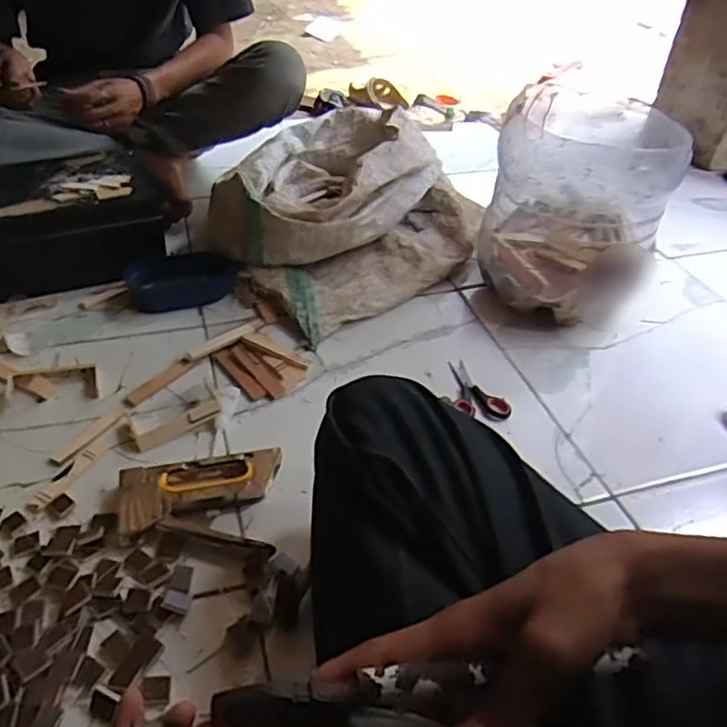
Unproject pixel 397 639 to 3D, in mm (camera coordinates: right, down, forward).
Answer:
(16, 141, 352)

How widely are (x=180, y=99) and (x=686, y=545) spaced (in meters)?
0.975

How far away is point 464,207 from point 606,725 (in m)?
0.782

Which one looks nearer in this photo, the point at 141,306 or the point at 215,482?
the point at 215,482

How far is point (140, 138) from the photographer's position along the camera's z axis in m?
1.077

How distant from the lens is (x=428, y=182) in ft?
3.408

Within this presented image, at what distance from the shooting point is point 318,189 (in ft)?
3.732

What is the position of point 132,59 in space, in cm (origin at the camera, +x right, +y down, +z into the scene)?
(-45.3, -59.5, 114.8)

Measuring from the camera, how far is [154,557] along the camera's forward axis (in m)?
0.626

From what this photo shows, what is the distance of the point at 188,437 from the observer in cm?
74.2

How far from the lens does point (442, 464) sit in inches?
20.06

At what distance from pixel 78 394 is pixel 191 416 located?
15.4 centimetres

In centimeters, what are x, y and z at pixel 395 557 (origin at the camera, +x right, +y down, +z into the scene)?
(2.2, 14.2, 50.1)

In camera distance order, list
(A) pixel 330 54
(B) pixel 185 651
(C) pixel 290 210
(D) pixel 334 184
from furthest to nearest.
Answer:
(A) pixel 330 54
(D) pixel 334 184
(C) pixel 290 210
(B) pixel 185 651

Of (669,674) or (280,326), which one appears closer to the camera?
(669,674)

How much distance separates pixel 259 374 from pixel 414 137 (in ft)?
1.666

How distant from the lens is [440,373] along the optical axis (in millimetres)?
852

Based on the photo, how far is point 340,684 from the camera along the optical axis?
338 millimetres

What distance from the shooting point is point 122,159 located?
972mm

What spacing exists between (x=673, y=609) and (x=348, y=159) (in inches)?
37.21

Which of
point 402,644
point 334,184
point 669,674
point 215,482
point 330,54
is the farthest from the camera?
point 330,54

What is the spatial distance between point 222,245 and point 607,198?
1.781ft
